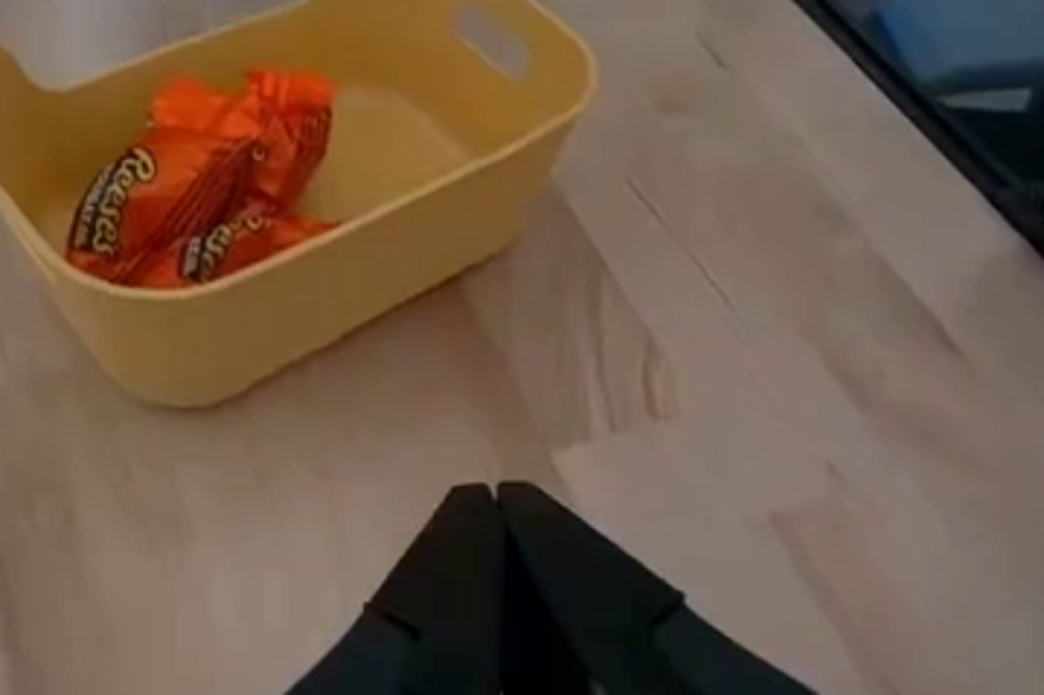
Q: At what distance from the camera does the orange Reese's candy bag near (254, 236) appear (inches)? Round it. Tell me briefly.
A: About 10 inches from the camera.
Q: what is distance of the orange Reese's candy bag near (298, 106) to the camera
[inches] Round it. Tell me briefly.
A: Looks like 10 inches.
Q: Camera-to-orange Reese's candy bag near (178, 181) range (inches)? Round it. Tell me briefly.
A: Looks like 9 inches.
